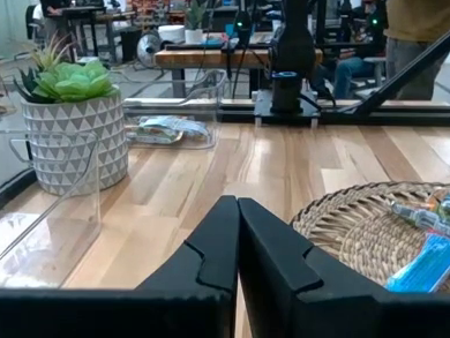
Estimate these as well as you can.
### need to line the fingers up with the potted plant at x=70, y=104, which way, left or right?
Left.

### What distance separates the potted plant at x=70, y=104 from the camera (inches)? A rough figure will do. Spell it out.
Eighteen inches.

